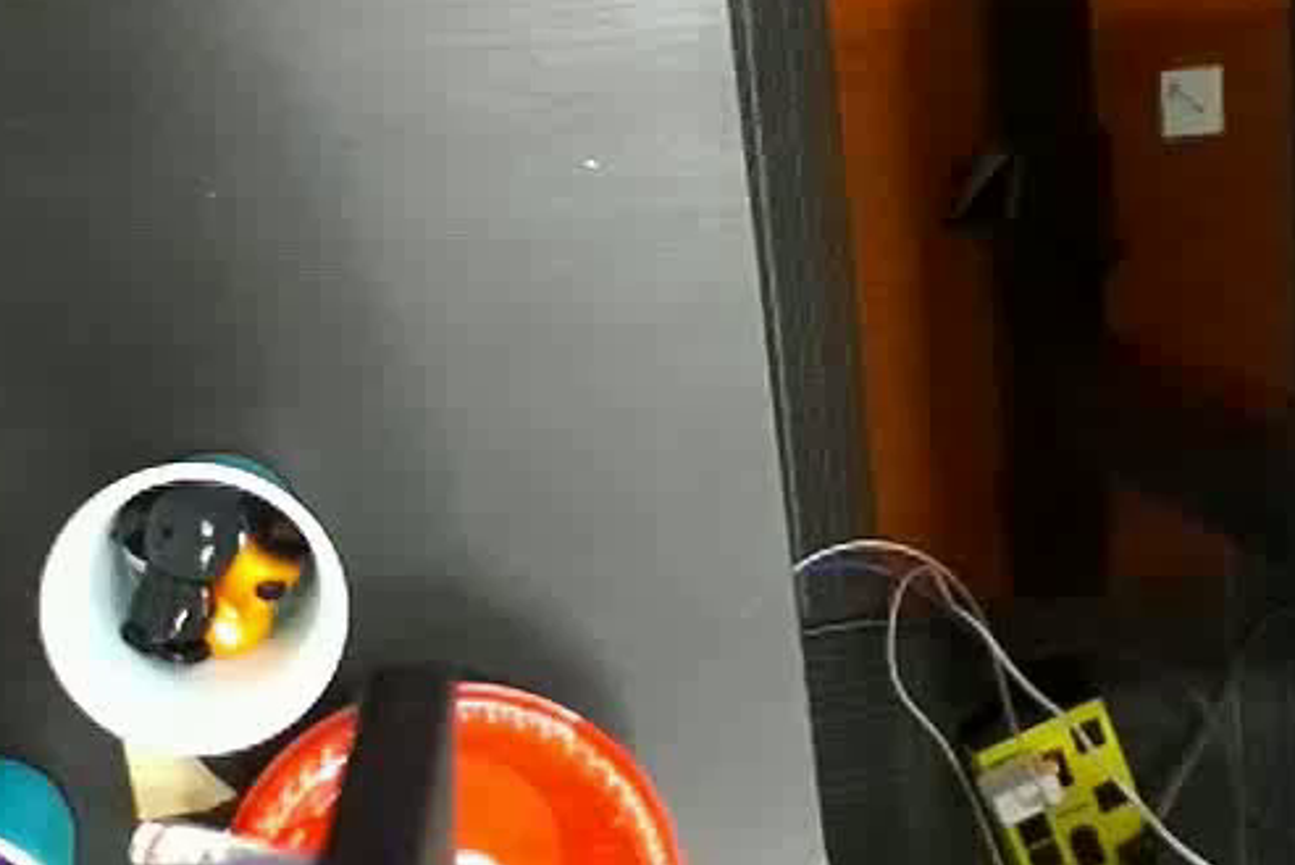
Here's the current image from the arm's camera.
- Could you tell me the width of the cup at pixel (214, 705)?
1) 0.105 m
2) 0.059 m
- 1)
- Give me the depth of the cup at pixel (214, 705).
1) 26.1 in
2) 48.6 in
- 1)
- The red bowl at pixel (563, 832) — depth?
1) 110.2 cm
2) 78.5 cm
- 2)
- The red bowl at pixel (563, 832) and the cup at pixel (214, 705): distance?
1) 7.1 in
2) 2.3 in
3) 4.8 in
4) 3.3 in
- 1)
